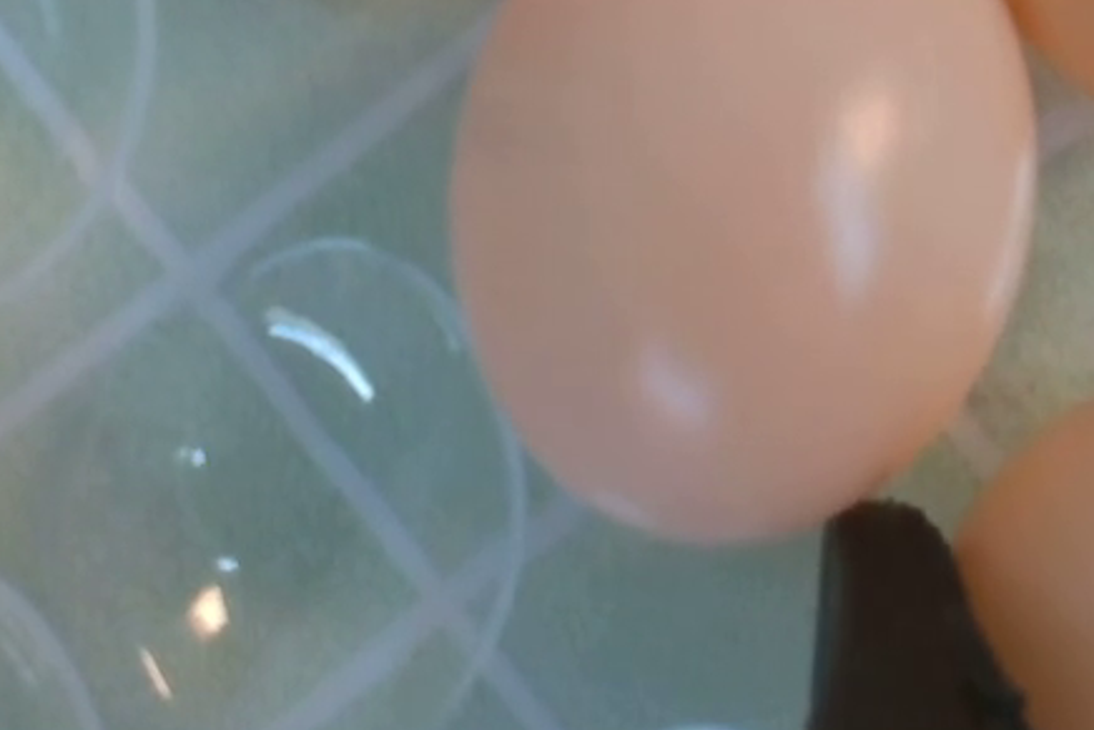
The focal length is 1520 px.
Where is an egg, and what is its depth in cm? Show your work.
Position in the image: (738, 174)
Edge pixels: (464, 113), (1024, 253)
Size in the image = √((1024 − 464)² + (253 − 113)²) = 577 px
Actual size ≈ 4.3 cm
Distance = focal length × actual size ÷ size in the image = 1520 × 4.3 ÷ 577 = 11.3 cm
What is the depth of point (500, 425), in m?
0.146
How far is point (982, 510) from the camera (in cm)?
11.4
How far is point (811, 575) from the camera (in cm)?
14.3
